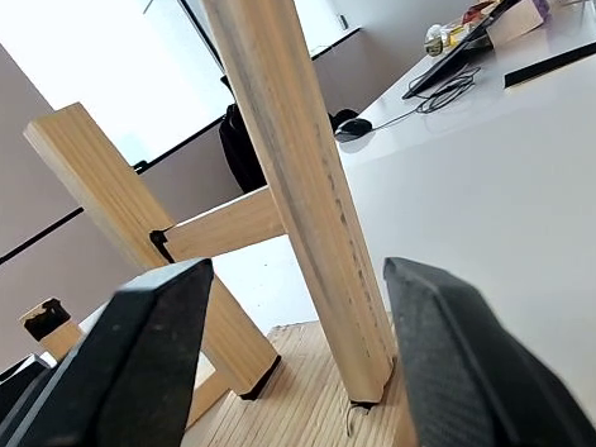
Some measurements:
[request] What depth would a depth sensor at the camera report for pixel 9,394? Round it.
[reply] 25 centimetres
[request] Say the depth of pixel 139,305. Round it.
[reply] 7 centimetres
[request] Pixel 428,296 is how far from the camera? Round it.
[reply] 8 centimetres
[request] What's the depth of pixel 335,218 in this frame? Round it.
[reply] 16 centimetres
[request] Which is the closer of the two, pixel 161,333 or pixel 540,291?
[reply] pixel 161,333
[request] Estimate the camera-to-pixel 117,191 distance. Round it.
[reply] 24 centimetres
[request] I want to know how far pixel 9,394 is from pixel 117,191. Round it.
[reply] 16 centimetres
